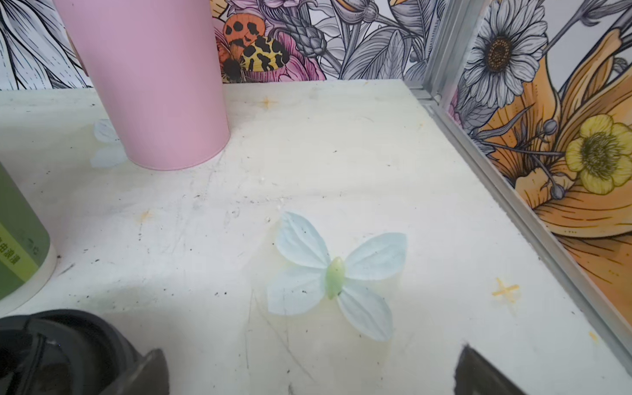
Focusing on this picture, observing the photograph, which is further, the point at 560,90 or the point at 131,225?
the point at 560,90

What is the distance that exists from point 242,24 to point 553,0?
1.124 feet

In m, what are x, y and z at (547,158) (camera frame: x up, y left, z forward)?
(0.039, -0.247, 0.314)

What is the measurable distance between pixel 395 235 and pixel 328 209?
59 millimetres

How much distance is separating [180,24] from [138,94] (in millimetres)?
59

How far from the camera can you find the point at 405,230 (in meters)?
0.243

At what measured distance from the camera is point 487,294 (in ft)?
0.683

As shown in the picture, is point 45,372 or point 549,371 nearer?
point 45,372

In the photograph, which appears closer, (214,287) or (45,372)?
(45,372)

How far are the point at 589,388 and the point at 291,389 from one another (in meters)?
0.175

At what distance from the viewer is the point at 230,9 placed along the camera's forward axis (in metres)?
0.360

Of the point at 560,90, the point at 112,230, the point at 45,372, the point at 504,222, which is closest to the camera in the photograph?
the point at 45,372

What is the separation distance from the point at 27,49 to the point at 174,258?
1.173 feet

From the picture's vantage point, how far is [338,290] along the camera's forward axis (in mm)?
202

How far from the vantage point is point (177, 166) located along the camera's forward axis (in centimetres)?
27.0

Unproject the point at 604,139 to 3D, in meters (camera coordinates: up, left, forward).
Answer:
(0.048, -0.256, 0.262)

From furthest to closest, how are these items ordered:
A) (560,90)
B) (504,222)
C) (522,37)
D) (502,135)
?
(502,135) → (522,37) → (560,90) → (504,222)

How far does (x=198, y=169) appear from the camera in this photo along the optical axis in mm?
274

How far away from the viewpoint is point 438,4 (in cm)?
40.3

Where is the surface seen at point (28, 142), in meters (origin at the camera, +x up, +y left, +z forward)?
(0.052, 0.287, 0.285)

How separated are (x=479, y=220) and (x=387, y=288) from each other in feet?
0.368

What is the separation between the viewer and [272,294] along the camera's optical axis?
0.197 metres

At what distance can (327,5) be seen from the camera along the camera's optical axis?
0.378 metres
